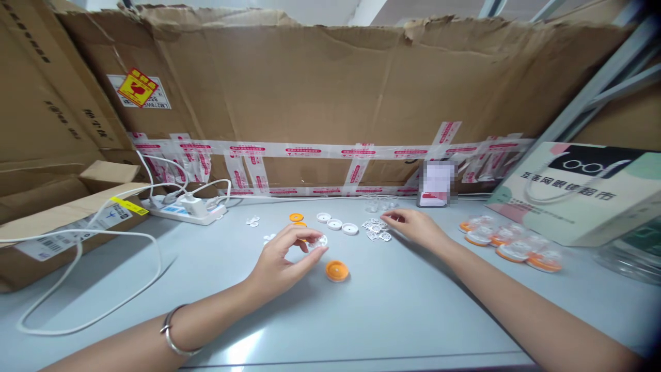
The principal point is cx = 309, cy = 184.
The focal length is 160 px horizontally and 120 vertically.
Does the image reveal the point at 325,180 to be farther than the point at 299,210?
Yes

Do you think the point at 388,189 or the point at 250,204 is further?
the point at 388,189

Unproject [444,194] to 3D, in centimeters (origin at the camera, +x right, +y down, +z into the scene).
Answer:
(36.2, 3.6, 43.5)

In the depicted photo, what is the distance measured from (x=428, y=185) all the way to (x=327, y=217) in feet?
0.996

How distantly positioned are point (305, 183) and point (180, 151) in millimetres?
342

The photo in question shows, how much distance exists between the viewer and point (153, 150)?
1.339ft

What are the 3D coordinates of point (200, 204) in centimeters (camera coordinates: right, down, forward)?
(-24.1, 6.0, 36.1)

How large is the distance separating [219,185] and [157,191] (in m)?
0.176

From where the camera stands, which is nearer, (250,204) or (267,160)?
(267,160)

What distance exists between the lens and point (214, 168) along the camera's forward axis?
1.437 ft

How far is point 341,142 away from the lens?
38.0cm

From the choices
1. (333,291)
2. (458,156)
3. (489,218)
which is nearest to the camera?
(333,291)

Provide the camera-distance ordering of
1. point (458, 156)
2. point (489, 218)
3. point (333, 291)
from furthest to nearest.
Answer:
point (458, 156) > point (489, 218) > point (333, 291)

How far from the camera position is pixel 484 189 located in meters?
0.547

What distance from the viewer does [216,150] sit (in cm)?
39.7

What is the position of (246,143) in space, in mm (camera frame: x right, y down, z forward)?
(-147, -126, 381)

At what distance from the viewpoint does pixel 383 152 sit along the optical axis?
40.2 centimetres

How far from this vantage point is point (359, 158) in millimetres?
407

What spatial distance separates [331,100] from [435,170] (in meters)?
0.361

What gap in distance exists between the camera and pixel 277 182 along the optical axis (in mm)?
476

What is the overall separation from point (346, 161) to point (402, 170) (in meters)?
0.166

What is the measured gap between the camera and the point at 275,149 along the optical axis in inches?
15.40

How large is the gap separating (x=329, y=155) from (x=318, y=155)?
0.026 m
